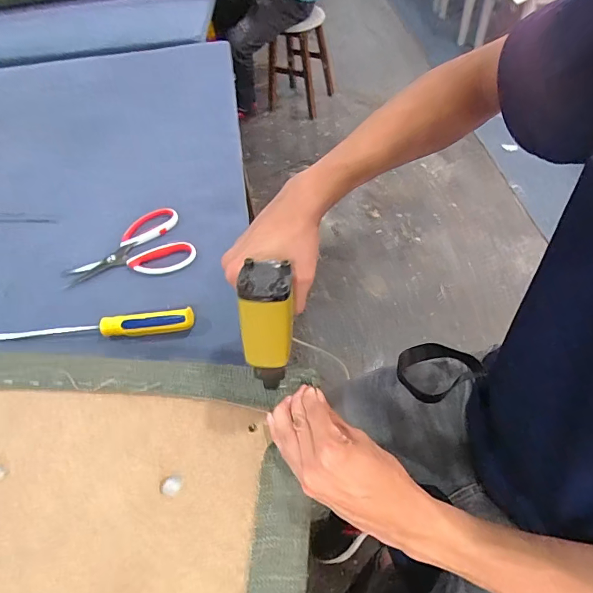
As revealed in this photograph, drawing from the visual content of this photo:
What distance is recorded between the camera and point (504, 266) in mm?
1410

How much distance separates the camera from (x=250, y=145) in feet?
6.333

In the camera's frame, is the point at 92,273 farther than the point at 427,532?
Yes

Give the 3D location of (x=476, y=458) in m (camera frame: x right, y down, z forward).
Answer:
(0.234, 0.209, 0.509)

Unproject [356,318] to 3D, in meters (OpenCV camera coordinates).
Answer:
(0.210, 0.076, 1.370)

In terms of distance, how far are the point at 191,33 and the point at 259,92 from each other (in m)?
0.850

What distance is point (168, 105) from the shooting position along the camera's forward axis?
84.5 centimetres

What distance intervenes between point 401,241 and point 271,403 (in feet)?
4.233

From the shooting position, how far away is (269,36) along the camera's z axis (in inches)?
71.58

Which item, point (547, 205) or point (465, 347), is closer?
point (465, 347)

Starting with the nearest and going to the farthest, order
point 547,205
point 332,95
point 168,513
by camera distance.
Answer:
point 168,513, point 547,205, point 332,95

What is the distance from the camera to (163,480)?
0.369 m

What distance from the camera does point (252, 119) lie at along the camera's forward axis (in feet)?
6.696

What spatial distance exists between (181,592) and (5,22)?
177.4cm

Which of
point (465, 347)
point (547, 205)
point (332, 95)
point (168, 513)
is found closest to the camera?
point (168, 513)

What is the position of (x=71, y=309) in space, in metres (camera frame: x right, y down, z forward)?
(-0.296, 0.017, 0.558)

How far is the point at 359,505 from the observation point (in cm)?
32.0

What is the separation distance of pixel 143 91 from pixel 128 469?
0.815m

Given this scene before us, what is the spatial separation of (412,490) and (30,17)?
178.1 cm

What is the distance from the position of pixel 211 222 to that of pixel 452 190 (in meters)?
1.269

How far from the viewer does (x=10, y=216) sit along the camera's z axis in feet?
2.273

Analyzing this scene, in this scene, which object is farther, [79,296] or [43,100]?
[43,100]

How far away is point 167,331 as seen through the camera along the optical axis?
1.700 ft
